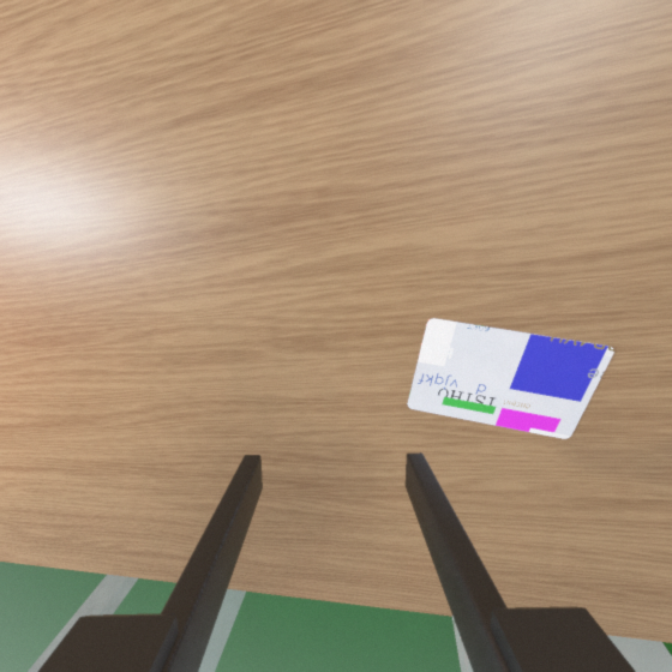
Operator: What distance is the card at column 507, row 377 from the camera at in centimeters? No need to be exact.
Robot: 15
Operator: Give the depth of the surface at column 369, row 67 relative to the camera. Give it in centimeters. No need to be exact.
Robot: 11
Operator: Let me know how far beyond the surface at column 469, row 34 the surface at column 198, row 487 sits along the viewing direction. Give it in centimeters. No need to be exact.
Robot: 11
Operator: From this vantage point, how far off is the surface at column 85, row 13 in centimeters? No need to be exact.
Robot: 12
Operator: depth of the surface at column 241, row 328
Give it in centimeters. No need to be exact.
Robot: 16
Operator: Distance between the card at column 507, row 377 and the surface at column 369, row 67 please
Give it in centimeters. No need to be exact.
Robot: 15
